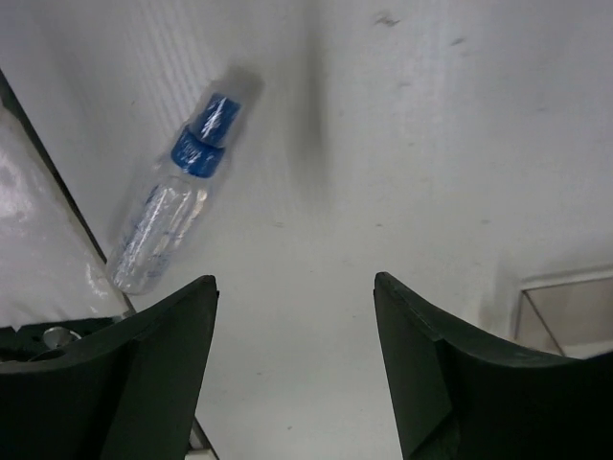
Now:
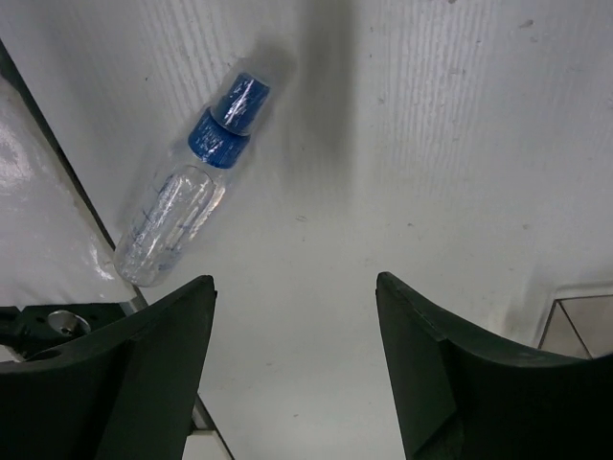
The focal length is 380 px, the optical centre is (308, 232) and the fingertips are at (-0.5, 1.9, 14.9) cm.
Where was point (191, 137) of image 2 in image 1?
[173, 151]
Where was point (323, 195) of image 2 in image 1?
[298, 202]
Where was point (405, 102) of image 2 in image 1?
[362, 113]
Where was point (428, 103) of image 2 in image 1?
[382, 113]
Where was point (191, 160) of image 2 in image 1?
[173, 171]
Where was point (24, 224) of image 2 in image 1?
[21, 243]
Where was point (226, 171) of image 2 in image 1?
[206, 180]
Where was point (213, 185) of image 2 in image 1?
[195, 194]
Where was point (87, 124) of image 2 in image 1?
[81, 146]
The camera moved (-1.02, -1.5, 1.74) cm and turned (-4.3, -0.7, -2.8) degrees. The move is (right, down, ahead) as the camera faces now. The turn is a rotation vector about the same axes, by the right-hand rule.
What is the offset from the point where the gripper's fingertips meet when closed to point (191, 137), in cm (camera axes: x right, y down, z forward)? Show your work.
In image 1: (173, 151)
Lens distortion: small
Without the rotation = (173, 151) rotated by (4.3, 0.7, 2.8) degrees = (180, 115)
Shift in y = 115 − 137 = -22 px
Pixels from centre = 115 − 232 = -117 px
Depth = (focal length × move down − pixels from centre × move ahead) / shift = (380 × (-1.5) − (-117) × 1.74) / (-22) = (-570 − (-203.58)) / (-22) = -366.42 / (-22) = 16.7 cm
Right of the camera = (x − centre x) × depth / focal length = (191 − 308) × 16.7 / 380 = -5.1 cm
Down from the camera = (y − centre y) × depth / focal length = (137 − 232) × 16.7 / 380 = -4.2 cm
From the fingertips = (right, down, depth) − fingertips = (-5.1, -4.2, 16.7) − (-0.5, 1.9, 14.9) = (-4.6, -6.1, 1.8) cm
Between the fingers? no
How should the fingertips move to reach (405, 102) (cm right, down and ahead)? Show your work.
In image 1: (362, 113)
Lens distortion: small
Without the rotation = (362, 113) rotated by (4.3, 0.7, 2.8) degrees = (375, 84)
Shift in x = 375 − 405 = -30 px
Pixels from centre = 375 − 308 = 67 px
Depth = (focal length × move right − pixels from centre × move ahead) / shift = (380 × (-1.02) − 67 × 1.74) / (-30) = (-387.6 − 116.58) / (-30) = -504.18 / (-30) = 16.8 cm
Right of the camera = (x − centre x) × depth / focal length = (405 − 308) × 16.8 / 380 = 4.3 cm
Down from the camera = (y − centre y) × depth / focal length = (102 − 232) × 16.8 / 380 = -5.7 cm
From the fingertips = (right, down, depth) − fingertips = (4.3, -5.7, 16.8) − (-0.5, 1.9, 14.9) = (4.8, -7.6, 1.9) cm
Between the fingers? no
